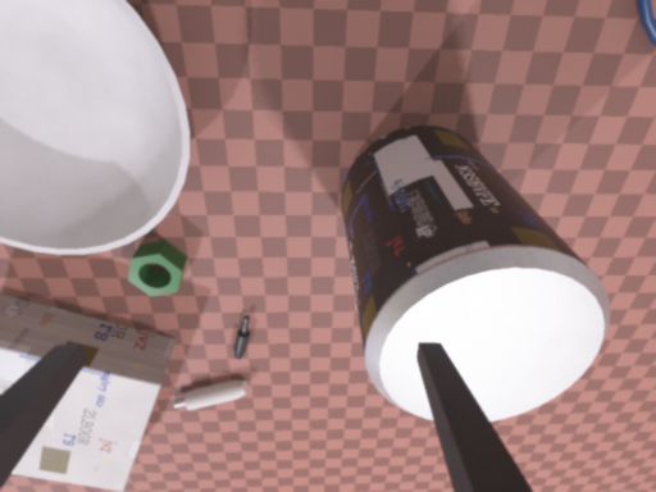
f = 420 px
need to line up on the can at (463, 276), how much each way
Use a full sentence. To line the gripper up with the can at (463, 276), it should move 2.1 in to the right and 0.4 in up.
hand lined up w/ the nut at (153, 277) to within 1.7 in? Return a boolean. false
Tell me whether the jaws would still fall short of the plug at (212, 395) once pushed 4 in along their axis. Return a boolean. true
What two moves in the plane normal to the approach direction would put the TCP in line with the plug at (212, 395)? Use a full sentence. Getting the TCP in line with the plug at (212, 395) takes 2.3 in to the left and 5.8 in down.
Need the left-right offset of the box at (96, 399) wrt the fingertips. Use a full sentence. Measured sideways from the fingers, the position of the box at (96, 399) is 4.4 in to the left.
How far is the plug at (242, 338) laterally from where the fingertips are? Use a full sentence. Seen from the wrist camera, the plug at (242, 338) is offset from the fingertips by 1.3 in to the left.
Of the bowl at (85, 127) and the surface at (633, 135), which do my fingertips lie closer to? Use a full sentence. Of the bowl at (85, 127) and the surface at (633, 135), the fingers are closer to the bowl at (85, 127).
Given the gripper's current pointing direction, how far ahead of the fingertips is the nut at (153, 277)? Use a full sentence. Along the tool axis, the nut at (153, 277) sits beyond the tool tip by 5.0 in.
